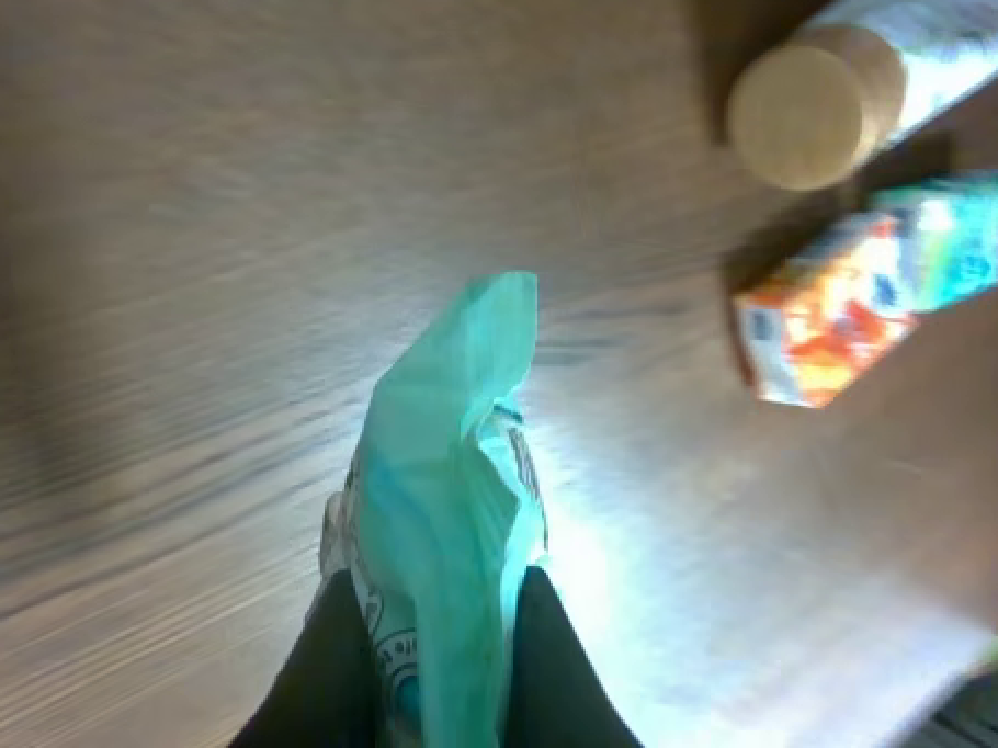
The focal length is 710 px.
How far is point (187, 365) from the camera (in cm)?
18.7
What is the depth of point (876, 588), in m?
0.404
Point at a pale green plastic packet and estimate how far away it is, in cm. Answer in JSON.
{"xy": [441, 503], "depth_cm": 8.0}
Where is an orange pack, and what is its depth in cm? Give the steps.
Position in the image: (828, 316)
Opposite edges: (752, 371), (901, 263)
Span in the image = √((901 − 752)² + (371 − 263)²) = 184 px
Real span ≈ 7.8 cm
Depth = focal length × real span / span in the image = 710 × 7.8 / 184 = 30.1 cm
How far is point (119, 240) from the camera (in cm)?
17.3
